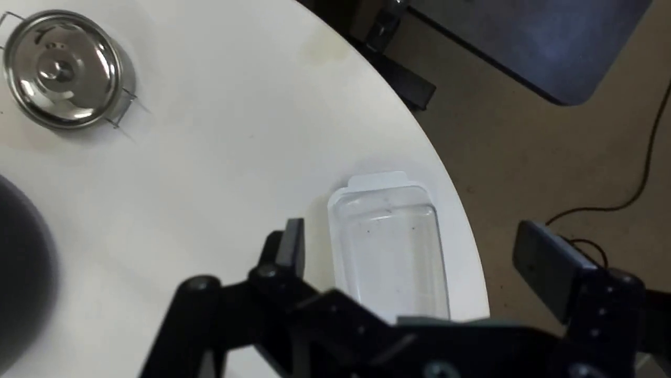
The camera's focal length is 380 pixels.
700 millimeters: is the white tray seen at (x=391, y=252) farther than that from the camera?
No.
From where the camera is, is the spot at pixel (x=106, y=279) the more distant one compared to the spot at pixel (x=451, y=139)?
No.
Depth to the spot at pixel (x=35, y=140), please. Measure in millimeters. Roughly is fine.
~373 millimeters.
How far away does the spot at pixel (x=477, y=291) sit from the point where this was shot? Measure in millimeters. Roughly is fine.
~402 millimeters.
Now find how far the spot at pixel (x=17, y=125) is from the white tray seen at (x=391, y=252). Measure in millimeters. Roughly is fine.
~385 millimeters.
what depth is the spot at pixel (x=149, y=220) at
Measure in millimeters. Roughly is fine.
~387 millimeters.
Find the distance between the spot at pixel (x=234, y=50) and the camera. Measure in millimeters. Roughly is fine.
~367 millimeters.
